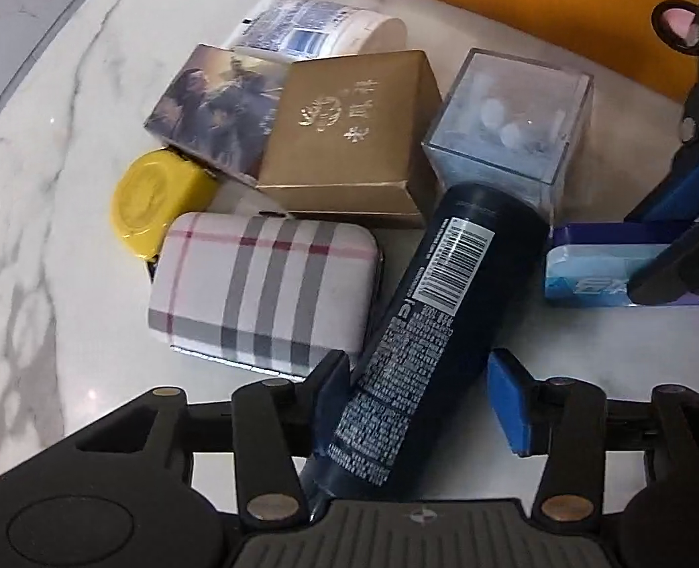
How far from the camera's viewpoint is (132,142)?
11.04 inches

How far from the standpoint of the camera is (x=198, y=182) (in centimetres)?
22.9

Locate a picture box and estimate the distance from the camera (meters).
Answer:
[212, 109], 0.228 meters

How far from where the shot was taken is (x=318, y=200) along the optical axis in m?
0.186

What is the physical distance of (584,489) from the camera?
0.065 metres

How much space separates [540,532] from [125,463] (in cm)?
6.1

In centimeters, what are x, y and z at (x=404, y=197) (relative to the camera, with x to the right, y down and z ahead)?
(1.9, -3.0, 17.0)

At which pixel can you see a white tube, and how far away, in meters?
[312,25], 0.219 meters

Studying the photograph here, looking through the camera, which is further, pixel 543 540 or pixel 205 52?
pixel 205 52

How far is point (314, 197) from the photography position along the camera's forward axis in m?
0.184

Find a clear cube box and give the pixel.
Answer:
[514, 123]

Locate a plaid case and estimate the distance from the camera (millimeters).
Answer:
(265, 291), 194 millimeters

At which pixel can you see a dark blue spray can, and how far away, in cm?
(420, 338), 15.8 cm

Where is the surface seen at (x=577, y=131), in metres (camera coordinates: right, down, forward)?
(0.076, -0.050, 0.149)

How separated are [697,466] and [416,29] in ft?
0.761

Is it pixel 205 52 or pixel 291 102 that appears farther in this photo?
pixel 205 52

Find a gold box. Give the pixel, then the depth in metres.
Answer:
(347, 129), 0.172 metres

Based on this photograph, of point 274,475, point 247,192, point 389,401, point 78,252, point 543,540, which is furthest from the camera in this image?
point 78,252

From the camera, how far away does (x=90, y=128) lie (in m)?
0.303

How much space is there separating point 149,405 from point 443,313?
9.5 cm

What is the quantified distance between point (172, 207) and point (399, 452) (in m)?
0.152

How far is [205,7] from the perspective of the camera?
29.5 cm

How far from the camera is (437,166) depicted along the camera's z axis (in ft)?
0.551
